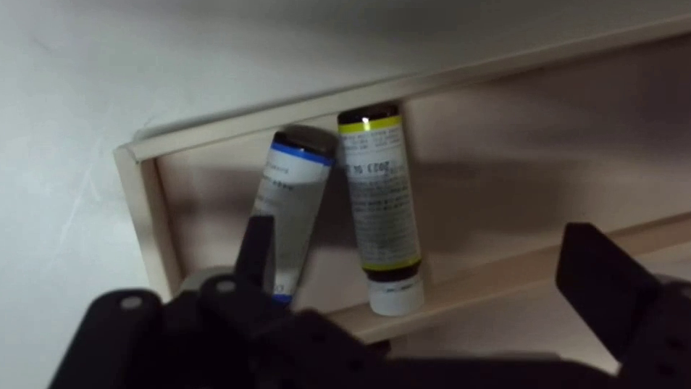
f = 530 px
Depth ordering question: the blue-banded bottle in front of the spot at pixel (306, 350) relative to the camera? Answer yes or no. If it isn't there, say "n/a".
No.
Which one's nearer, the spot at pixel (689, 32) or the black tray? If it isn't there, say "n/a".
n/a
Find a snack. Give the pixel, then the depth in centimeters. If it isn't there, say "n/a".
n/a
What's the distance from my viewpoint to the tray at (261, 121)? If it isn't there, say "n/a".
19.1 centimetres.
